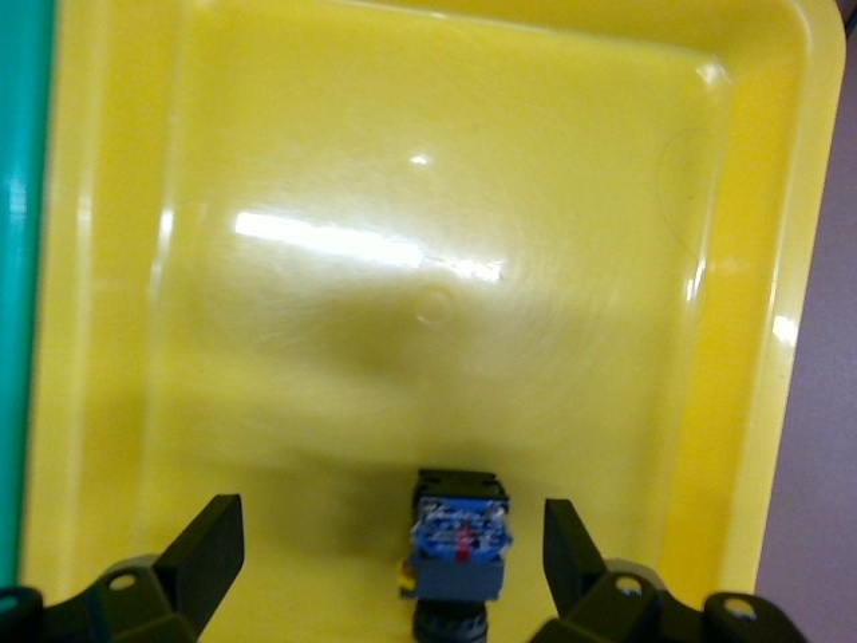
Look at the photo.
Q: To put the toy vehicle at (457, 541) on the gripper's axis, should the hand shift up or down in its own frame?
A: It's down in the gripper's frame.
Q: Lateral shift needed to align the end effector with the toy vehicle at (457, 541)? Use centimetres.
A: 2.0 centimetres right, roughly.
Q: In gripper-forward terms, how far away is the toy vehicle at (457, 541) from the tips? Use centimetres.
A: It's 1.8 centimetres.
